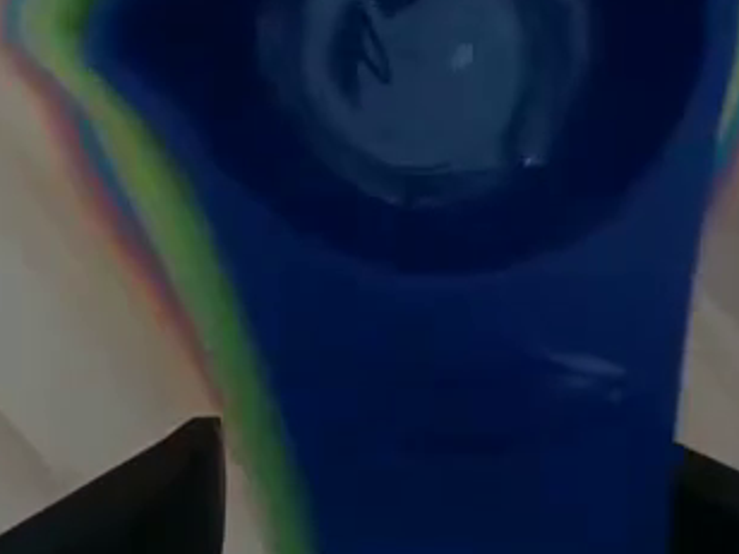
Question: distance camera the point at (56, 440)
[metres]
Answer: 0.145 metres

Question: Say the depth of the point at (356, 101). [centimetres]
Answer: 14.1 centimetres

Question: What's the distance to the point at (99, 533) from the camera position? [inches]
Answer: 2.7 inches

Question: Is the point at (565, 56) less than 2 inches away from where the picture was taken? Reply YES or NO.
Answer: NO

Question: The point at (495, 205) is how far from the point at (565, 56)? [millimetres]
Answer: 29 millimetres

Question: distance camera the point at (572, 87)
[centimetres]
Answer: 14.0 centimetres

